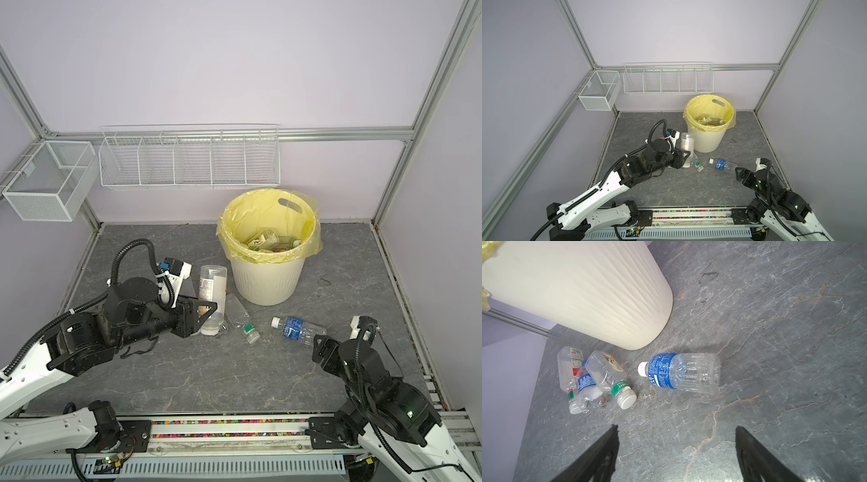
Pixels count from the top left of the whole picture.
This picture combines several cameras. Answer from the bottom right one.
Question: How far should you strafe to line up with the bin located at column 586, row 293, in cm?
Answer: 13.1 to the left

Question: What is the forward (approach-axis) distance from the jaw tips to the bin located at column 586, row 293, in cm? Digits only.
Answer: 15.7

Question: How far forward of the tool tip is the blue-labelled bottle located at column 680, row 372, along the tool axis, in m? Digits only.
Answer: 0.123

